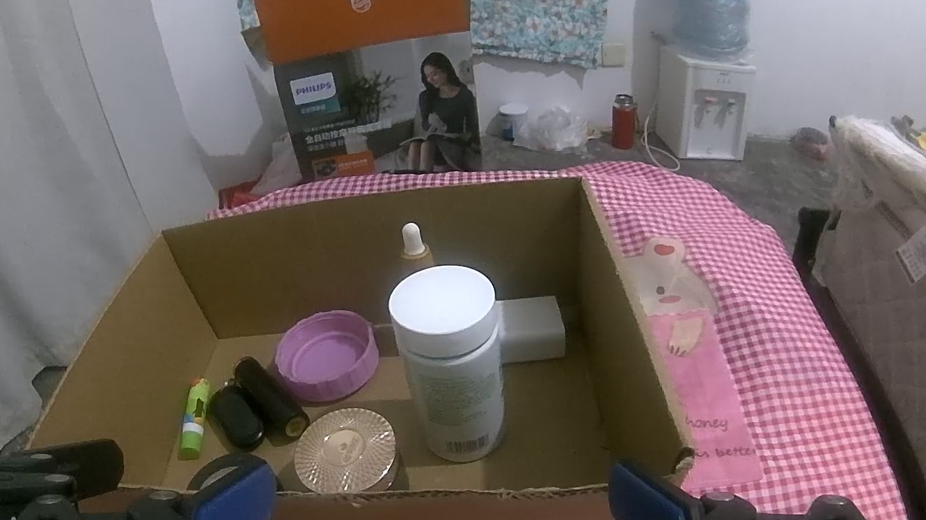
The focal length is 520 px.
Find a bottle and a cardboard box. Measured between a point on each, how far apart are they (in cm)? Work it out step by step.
Bottle: pixel (441, 309), depth ≈ 24.1 cm
Cardboard box: pixel (212, 293), depth ≈ 37.6 cm
Gap across the image ≈ 18.2 cm
Depth gap = 37.6 − 24.1 = 13.5 cm
Straight-line distance = √(gap across the image² + depth gap²) = √(18.2² + 13.5²) = 22.7 cm
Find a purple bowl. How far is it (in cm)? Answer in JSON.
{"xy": [329, 353], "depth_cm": 37.3}
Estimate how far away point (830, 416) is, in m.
0.28
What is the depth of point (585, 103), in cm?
165.4
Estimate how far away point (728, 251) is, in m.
0.41
